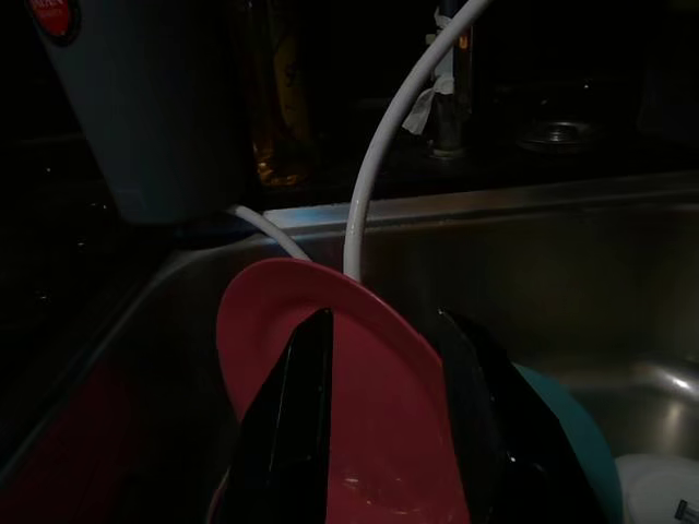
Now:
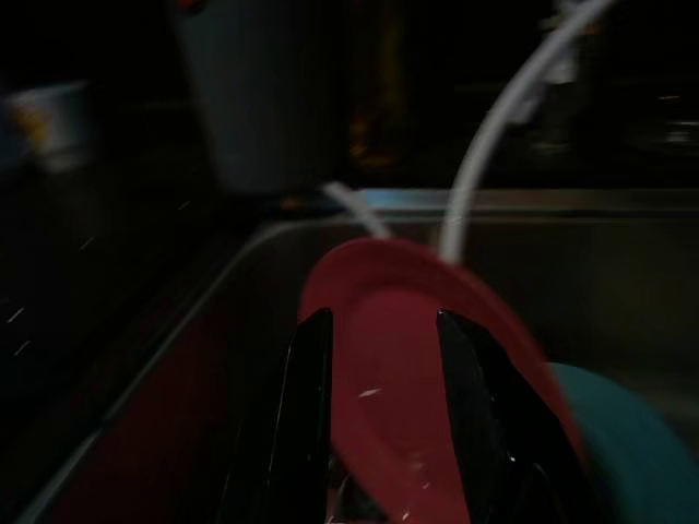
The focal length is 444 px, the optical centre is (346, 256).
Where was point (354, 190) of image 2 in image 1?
[261, 212]
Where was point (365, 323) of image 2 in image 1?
[282, 343]
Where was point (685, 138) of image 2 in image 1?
[561, 137]
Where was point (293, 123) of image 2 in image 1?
[192, 150]
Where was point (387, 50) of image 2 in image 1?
[281, 72]
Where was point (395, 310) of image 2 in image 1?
hidden
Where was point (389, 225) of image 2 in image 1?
[298, 243]
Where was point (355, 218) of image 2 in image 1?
[270, 239]
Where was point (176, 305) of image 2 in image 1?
[77, 349]
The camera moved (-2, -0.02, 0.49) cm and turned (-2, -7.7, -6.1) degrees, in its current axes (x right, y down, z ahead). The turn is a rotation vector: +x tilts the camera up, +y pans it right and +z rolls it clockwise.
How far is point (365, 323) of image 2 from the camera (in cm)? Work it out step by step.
Same point in image 1: (282, 343)
Lens distortion: small
Without the rotation = (282, 343) rotated by (2, 7.7, 6.1) degrees = (334, 322)
Shift in x = 334 − 365 = -31 px
Pixels from centre = 334 − 346 = -12 px
Depth = (focal length × move right − pixels from centre × move ahead) ÷ shift = (444 × (-2) − (-12) × 0.49) ÷ (-31) = (-888 − (-5.88)) ÷ (-31) = -882.12 ÷ (-31) = 28.5 cm
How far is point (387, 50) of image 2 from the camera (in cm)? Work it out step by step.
Same point in image 1: (281, 72)
Lens distortion: small
Without the rotation = (281, 72) rotated by (2, 7.7, 6.1) degrees = (361, 52)
Shift in x = 361 − 387 = -26 px
Pixels from centre = 361 − 346 = 15 px
Depth = (focal length × move right − pixels from centre × move ahead) ÷ shift = (444 × (-2) − 15 × 0.49) ÷ (-26) = (-888 − 7.35) ÷ (-26) = -895.35 ÷ (-26) = 34.4 cm
